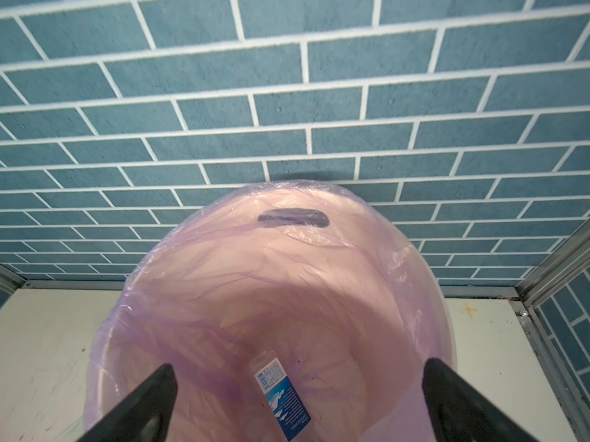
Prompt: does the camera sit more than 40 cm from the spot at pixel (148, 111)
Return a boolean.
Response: False

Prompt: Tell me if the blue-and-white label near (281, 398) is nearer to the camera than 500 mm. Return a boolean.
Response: True

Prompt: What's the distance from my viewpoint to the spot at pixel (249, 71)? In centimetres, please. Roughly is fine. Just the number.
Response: 27

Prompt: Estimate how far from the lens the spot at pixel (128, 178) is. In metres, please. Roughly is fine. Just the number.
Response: 0.39

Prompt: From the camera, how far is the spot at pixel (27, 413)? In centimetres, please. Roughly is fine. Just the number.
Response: 43

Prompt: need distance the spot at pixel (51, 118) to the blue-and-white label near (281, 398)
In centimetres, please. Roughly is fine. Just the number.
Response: 46

